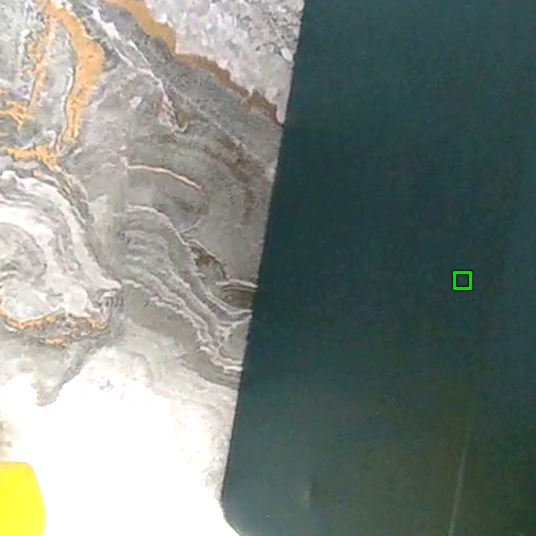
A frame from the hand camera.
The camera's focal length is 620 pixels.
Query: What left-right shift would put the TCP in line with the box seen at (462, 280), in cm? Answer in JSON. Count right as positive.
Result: {"right_cm": 1.5}
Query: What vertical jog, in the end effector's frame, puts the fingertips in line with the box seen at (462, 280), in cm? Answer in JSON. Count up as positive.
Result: {"up_cm": 3.2}
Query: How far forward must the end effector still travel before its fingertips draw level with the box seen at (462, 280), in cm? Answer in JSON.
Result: {"value_cm": 0.8}
